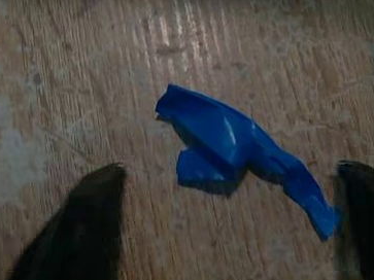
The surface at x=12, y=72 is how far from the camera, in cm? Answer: 11.6 cm
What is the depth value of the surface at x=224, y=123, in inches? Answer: 4.2 in
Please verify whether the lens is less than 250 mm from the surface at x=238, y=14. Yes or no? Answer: yes
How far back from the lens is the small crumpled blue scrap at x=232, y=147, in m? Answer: 0.105 m
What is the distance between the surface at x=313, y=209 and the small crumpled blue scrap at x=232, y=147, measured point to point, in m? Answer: 0.028 m
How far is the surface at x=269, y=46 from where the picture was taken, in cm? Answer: 11.7 cm
